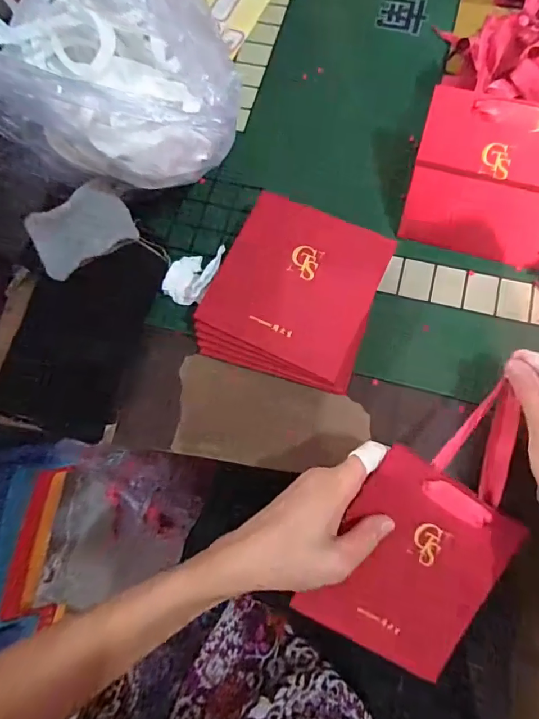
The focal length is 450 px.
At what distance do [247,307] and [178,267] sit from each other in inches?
3.48

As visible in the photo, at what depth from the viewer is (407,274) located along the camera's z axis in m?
0.422

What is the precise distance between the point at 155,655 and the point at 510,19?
2.284 feet

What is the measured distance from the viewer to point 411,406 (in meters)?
0.392

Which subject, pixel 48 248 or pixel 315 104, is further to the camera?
pixel 315 104

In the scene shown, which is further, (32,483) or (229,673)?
(32,483)

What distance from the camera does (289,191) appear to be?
1.520 feet

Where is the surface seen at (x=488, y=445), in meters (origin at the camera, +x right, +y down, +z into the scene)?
(0.182, 0.068, 0.362)

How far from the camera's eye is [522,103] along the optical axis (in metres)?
0.343

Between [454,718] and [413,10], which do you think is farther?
[413,10]

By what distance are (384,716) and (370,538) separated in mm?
212

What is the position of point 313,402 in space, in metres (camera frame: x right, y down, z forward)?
(0.043, 0.036, 0.419)

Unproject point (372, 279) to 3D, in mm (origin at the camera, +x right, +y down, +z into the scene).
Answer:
(94, -74, 391)

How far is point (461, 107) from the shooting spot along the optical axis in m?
0.358

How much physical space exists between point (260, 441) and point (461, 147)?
0.323m

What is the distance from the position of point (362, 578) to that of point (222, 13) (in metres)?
0.611

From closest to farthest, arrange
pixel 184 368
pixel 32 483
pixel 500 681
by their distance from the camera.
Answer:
pixel 184 368
pixel 500 681
pixel 32 483

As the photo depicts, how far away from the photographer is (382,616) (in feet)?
1.181

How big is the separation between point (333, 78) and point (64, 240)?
1.101 feet

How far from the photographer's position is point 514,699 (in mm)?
496

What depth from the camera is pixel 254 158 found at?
0.473m

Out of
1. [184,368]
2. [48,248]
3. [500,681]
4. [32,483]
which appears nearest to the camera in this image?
[48,248]

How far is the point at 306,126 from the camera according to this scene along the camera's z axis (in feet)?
1.537
